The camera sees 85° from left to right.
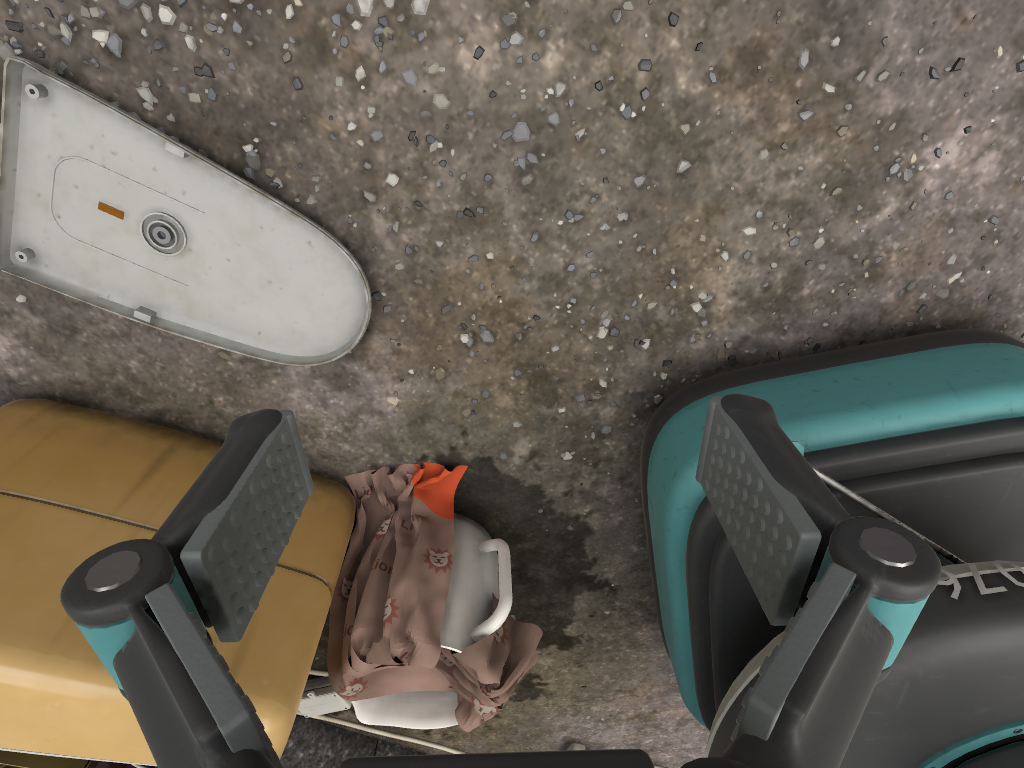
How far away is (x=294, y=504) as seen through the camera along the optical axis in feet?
0.420

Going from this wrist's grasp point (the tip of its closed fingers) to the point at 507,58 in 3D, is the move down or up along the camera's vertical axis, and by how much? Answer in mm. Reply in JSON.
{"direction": "up", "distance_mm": 283}

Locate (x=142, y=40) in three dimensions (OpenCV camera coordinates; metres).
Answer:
(-0.298, -0.277, 0.447)

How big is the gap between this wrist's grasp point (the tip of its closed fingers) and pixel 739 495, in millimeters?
54

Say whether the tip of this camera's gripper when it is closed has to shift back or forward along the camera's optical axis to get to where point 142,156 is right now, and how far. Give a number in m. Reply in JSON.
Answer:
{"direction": "forward", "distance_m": 0.353}

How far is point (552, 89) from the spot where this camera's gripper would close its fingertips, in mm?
426

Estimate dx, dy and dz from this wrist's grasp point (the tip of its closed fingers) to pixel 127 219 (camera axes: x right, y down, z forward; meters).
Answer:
(-0.356, -0.168, 0.381)

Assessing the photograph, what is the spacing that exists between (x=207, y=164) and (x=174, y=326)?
0.177 m

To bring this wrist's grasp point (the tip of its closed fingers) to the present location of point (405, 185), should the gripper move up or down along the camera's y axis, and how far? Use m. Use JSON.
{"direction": "up", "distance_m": 0.196}

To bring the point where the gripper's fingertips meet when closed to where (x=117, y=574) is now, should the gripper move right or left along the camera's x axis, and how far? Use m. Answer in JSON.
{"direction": "left", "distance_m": 0.059}

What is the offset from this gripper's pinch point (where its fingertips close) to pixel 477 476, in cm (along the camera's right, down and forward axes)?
(-4.0, 10.0, 55.0)

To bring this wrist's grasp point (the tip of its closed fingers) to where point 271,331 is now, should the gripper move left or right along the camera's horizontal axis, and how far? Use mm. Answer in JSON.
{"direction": "left", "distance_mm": 248}

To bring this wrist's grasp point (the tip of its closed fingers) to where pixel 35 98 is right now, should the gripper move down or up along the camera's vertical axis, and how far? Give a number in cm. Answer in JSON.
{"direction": "up", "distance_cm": 24.8}

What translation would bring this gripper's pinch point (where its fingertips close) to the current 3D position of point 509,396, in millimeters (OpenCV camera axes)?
(-1, 0, 490)

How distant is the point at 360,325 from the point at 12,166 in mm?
322

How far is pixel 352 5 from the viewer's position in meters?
0.437

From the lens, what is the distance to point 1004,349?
1.721 feet

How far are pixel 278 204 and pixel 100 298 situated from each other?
0.725 feet

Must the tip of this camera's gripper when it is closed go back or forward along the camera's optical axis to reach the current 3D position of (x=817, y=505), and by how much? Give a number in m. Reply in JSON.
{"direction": "back", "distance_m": 0.039}

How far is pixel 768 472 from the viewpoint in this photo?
10.5cm
